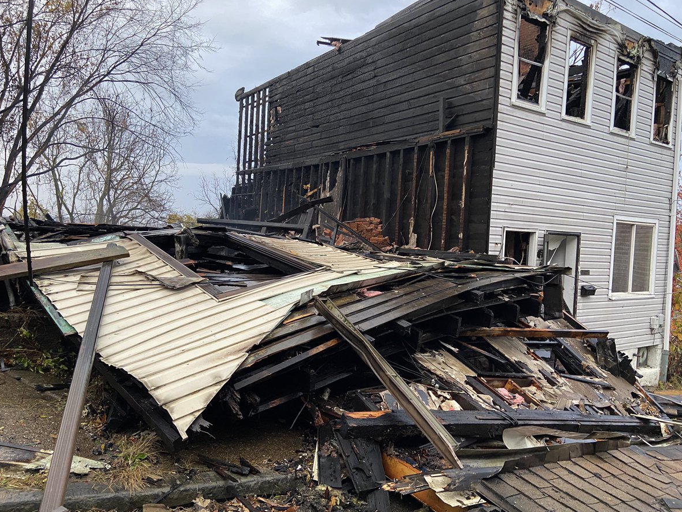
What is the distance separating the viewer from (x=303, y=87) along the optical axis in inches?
563

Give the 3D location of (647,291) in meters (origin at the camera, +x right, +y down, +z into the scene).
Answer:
(8.41, 0.96, 12.21)

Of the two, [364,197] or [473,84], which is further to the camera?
[364,197]

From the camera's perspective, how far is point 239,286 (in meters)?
5.13

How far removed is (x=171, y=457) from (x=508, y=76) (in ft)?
27.9

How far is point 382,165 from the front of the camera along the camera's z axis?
35.6 feet

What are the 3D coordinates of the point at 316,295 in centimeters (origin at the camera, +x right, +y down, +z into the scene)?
(-24, 38, 430)

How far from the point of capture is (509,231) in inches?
358

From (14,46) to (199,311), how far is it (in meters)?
8.11

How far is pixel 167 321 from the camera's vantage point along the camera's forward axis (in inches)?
160

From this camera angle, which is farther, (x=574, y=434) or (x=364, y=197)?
(x=364, y=197)

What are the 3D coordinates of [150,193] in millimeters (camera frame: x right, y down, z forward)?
(-8070, -2640, 18864)

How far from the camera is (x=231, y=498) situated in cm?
334

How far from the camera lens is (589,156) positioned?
33.8 ft

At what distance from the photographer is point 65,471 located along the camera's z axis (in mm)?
2627

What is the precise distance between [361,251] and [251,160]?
986cm

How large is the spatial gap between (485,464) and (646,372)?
465 inches

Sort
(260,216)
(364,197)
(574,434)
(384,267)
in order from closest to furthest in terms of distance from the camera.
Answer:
1. (574,434)
2. (384,267)
3. (364,197)
4. (260,216)

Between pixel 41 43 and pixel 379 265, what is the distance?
27.5 feet

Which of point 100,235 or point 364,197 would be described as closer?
point 100,235

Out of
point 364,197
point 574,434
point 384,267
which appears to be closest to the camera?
point 574,434

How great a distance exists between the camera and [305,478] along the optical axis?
360 cm

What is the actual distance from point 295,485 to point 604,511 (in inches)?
84.2
